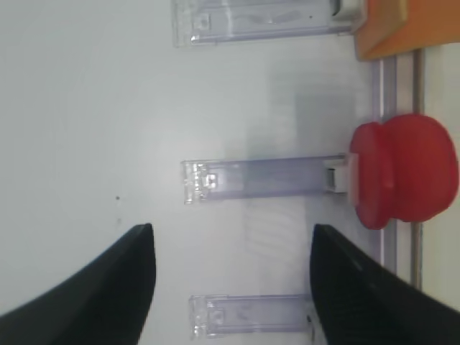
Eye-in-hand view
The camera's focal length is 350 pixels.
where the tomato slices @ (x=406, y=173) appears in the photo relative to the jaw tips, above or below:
above
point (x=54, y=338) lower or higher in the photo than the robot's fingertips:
lower
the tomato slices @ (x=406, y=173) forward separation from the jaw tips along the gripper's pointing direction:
11.9 cm
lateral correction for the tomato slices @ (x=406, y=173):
right
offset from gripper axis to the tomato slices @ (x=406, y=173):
right 12.1 cm / down 3.0 cm
